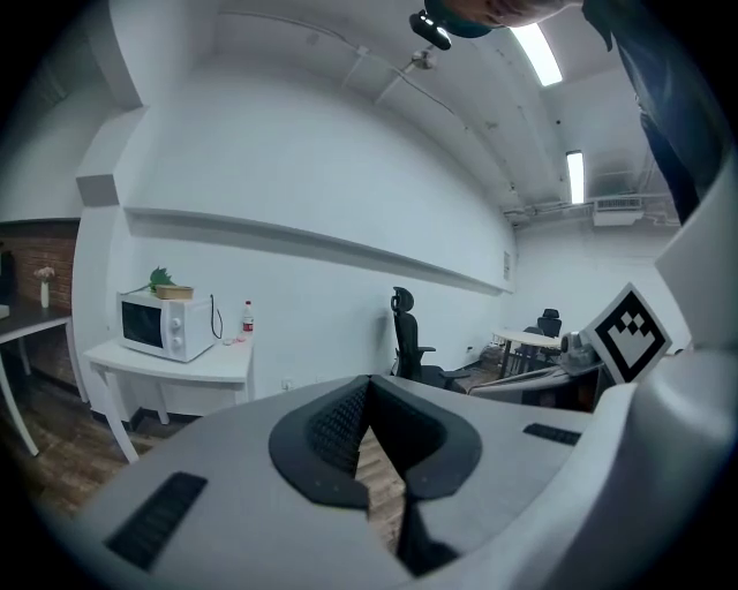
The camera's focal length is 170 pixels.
Q1. How far is the spot at pixel (409,288) from me, looking through this camera? Measure in feet. Number only.
A1. 5.6

Q2. does the spot at pixel (456,364) exceed 10 ft in distance from the camera
Write 1 for yes and 0 for no.
A2. 0

Q3. Checking: how far is the spot at pixel (503,376) from my camera right now? Measure in feet. Number only.
A3. 6.8

Q4. Tell me: the spot at pixel (451,353) or the spot at pixel (432,207), which is nearer the camera?
A4. spot at pixel (432,207)

Q5. What's the depth to the spot at pixel (504,201)? Measure in feet. Number only.
A5. 8.0

Q6. How much distance separates the camera from the spot at pixel (444,322)? Measure in feet. Number only.
A6. 6.7

